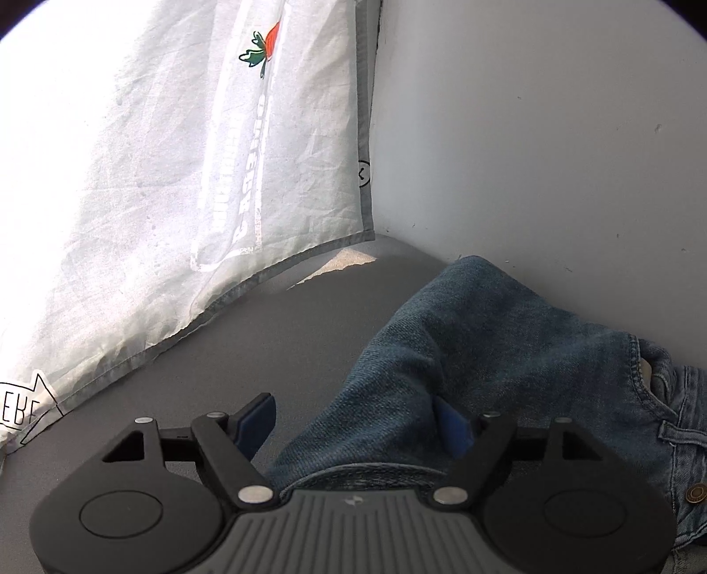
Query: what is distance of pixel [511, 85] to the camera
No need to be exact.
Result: Roughly 172mm.
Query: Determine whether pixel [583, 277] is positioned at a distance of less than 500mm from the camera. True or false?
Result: True.
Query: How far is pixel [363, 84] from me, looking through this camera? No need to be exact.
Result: Roughly 246mm.
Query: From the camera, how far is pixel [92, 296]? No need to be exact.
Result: Roughly 183mm.
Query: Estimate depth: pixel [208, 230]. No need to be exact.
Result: Roughly 239mm.
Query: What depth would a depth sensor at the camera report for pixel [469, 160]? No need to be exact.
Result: Roughly 231mm.
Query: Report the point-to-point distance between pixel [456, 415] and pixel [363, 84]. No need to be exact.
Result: Roughly 288mm.
